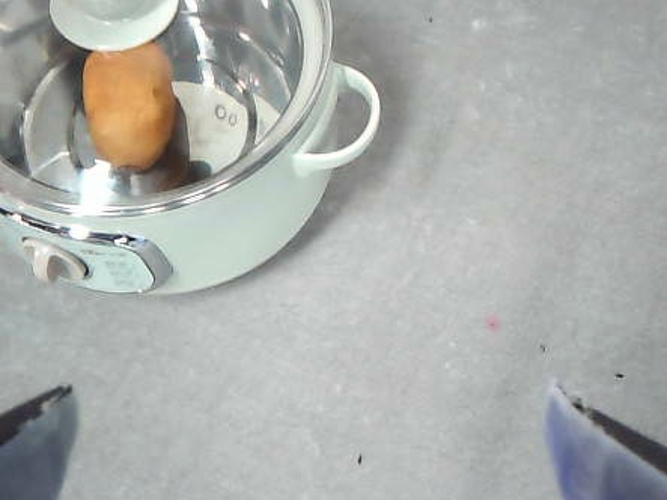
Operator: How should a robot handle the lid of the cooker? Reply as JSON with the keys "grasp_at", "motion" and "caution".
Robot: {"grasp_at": "the pale green knob on top", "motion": "lift straight up slowly, then set it down gently on a clear area", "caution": "the lid looks like glass, so avoid knocking it, and it may be hot if the cooker has been on"}
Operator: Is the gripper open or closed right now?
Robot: It is open.
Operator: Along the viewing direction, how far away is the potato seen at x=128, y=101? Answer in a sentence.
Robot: The depth is 16.7 inches.
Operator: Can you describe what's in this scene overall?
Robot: A pale green electric pot with a dial on its front and a looped side handle sits on a grey, speckled surface. A transparent lid with a pale green knob appears to cover it, and a brown-orange, potato-like object is visible inside. The tips of two gripper fingers show at the bottom corners of the view.
